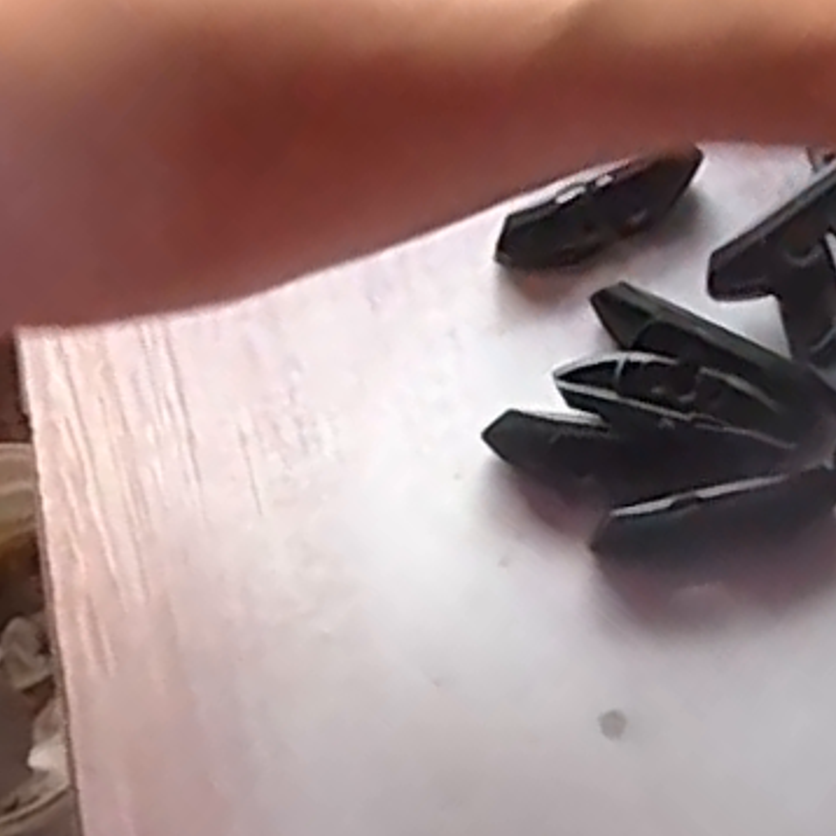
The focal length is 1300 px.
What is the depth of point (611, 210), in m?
0.394
